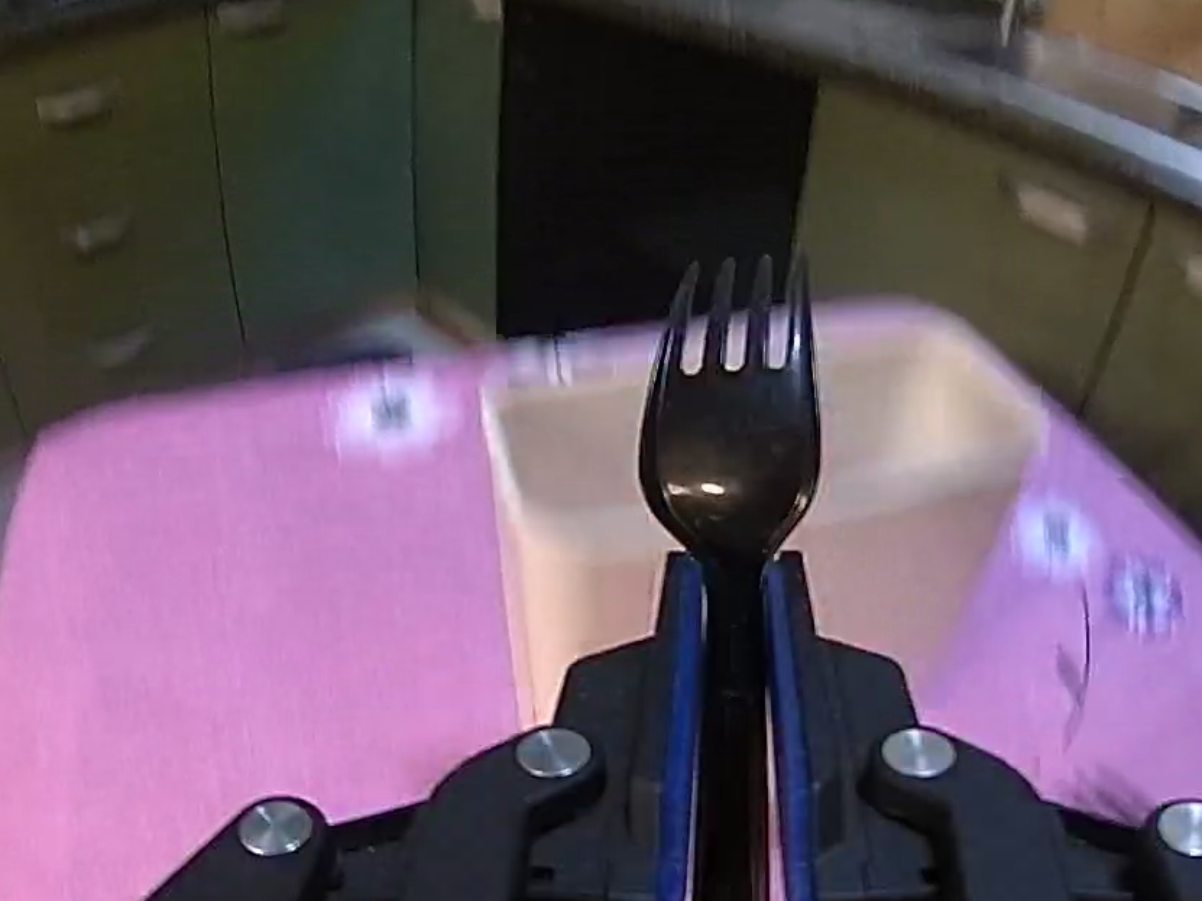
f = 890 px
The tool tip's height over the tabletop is 19.2 cm.
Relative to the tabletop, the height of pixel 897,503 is 15.4 cm.
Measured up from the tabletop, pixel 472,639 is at 0.0 cm.
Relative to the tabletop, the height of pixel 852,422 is 13.2 cm.
